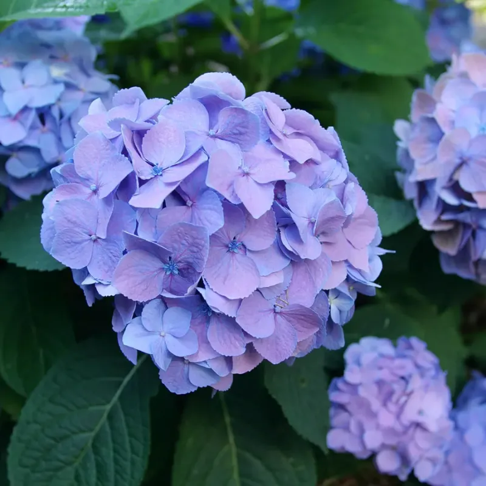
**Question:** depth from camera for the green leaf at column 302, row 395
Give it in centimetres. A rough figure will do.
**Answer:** approx. 46 centimetres

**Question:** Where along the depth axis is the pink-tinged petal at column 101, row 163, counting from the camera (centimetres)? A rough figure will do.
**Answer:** approx. 37 centimetres

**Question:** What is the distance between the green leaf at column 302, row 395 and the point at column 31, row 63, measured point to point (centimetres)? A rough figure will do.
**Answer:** approx. 25 centimetres

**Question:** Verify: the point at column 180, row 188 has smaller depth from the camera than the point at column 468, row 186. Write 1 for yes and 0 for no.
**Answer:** 1

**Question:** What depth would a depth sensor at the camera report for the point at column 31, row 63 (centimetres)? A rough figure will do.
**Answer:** approx. 49 centimetres

